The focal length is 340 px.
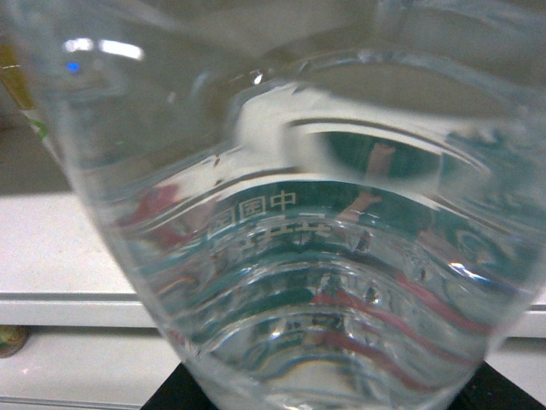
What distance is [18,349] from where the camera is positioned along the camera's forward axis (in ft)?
1.89

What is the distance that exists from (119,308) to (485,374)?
28.5 cm

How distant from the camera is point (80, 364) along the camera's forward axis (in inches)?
22.00

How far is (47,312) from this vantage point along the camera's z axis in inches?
11.82

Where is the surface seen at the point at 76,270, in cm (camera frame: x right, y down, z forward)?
(-18.9, 5.3, 31.3)

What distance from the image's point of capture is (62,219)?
373 millimetres

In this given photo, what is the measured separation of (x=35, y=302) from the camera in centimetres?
29.6

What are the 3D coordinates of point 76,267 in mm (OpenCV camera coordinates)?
(-190, 52, 316)

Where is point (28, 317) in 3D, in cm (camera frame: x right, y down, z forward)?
(-22.9, 9.5, 30.8)

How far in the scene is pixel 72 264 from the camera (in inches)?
12.59

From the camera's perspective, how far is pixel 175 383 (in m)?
0.06

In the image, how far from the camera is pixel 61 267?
1.047 feet

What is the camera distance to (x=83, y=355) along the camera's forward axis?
570 mm
